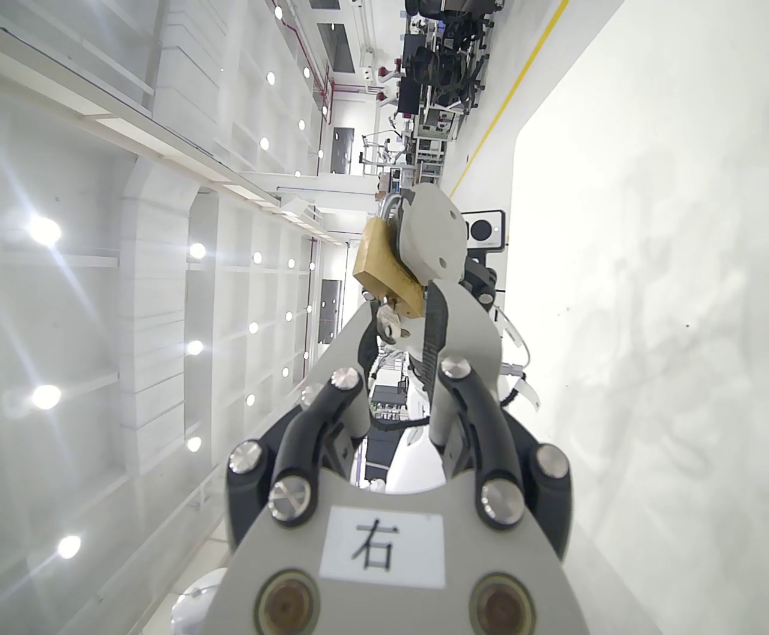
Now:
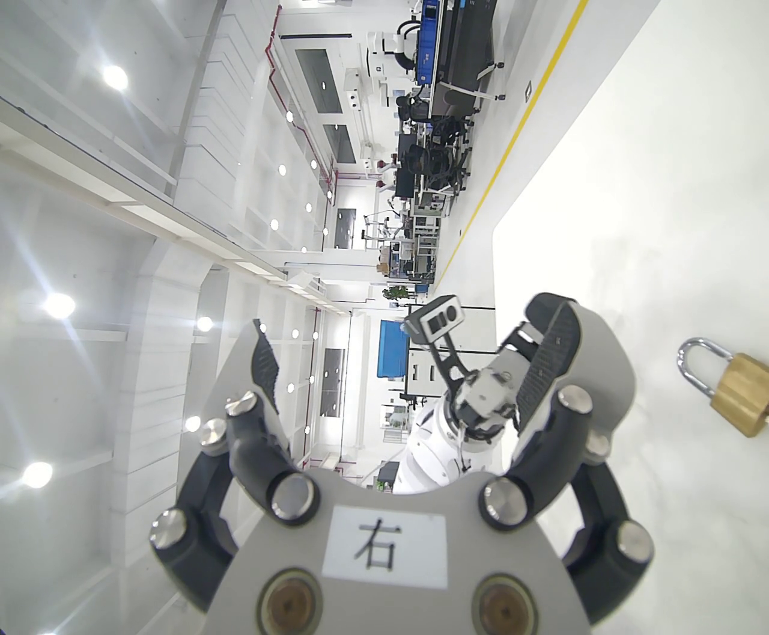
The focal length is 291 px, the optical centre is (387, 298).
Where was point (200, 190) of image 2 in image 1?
[179, 100]
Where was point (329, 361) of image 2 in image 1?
[326, 292]
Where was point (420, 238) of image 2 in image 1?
[423, 164]
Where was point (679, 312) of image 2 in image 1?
out of view
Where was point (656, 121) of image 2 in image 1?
out of view
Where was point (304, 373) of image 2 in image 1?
[301, 302]
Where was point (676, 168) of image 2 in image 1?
out of view
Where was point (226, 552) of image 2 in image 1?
on the gripper
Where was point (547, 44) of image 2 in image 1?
out of view
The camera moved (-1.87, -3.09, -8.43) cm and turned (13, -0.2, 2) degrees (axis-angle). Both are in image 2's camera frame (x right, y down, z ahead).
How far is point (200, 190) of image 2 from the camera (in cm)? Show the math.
Same point in image 1: (179, 100)
Lens distortion: too large to triangulate
Estimated depth ≈ 396.0 cm
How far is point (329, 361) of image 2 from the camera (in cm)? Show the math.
Same point in image 1: (326, 292)
Lens distortion: small
Corrected for the turn = (326, 292) rotated by (-13, 0.2, -2) degrees = (327, 361)
Disparity in x = 327 − 329 = -2 px, too small to triangulate
Estimated depth ≈ 804.9 cm
